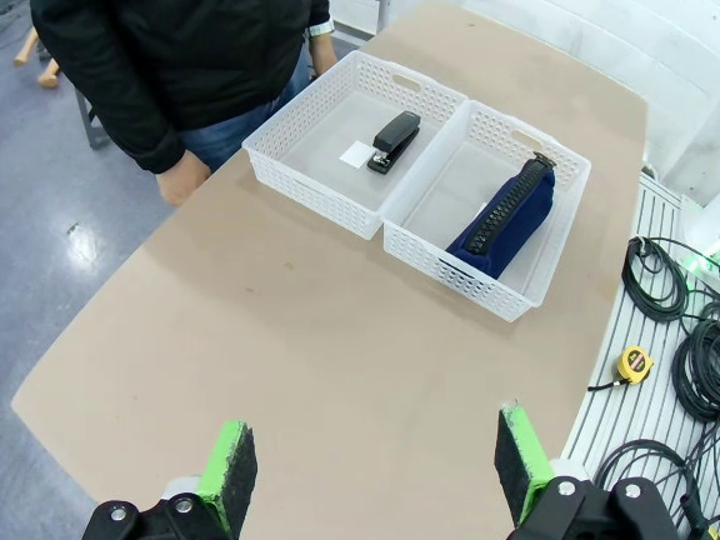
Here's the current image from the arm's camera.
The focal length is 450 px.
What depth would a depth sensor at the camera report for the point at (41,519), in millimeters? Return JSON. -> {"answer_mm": 1033}
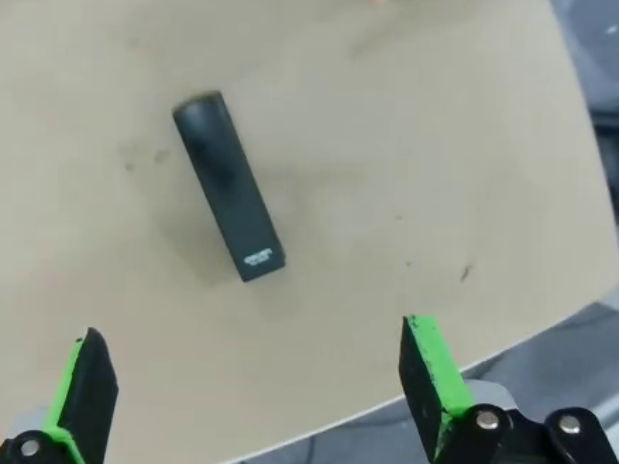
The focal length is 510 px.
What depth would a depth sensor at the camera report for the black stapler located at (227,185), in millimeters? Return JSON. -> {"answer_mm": 282}
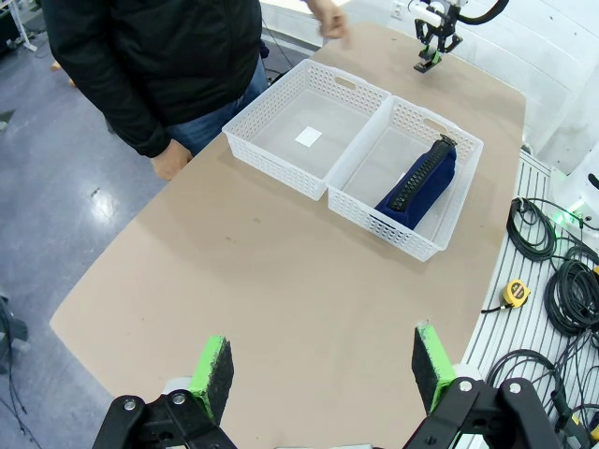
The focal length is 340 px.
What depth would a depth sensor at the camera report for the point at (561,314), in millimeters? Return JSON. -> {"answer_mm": 625}
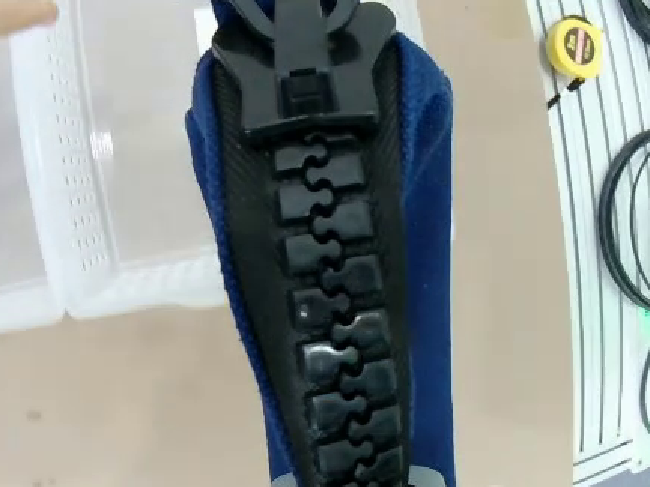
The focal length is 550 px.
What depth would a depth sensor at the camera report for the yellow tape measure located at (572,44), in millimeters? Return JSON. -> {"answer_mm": 478}
